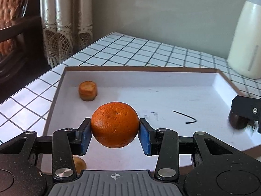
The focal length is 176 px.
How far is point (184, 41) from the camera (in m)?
0.56
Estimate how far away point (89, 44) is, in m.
0.66
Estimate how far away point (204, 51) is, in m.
0.54
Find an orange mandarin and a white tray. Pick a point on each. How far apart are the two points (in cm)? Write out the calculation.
Orange mandarin: at (115, 124), depth ≈ 12.7 cm
White tray: at (219, 82), depth ≈ 33.3 cm
Gap in the image plane ≈ 22.7 cm
Depth gap = 33.3 - 12.7 = 20.6 cm
Distance = sqrt(gap in the image plane^2 + depth gap^2) = sqrt(22.7^2 + 20.6^2) = 30.7 cm
